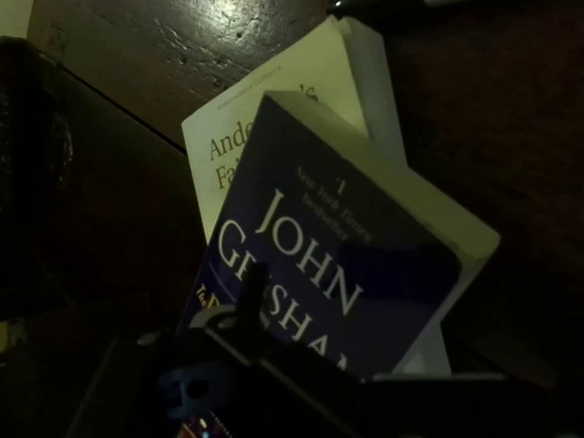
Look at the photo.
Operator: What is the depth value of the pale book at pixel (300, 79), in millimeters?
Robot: 205 mm
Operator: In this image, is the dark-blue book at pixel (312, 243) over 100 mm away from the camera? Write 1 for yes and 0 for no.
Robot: 1
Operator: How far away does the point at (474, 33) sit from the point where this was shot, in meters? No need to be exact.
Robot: 0.18 m
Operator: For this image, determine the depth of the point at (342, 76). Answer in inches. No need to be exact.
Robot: 7 in
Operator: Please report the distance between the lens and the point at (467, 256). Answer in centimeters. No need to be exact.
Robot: 13 cm
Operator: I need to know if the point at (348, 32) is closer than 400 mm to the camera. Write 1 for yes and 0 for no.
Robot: 1
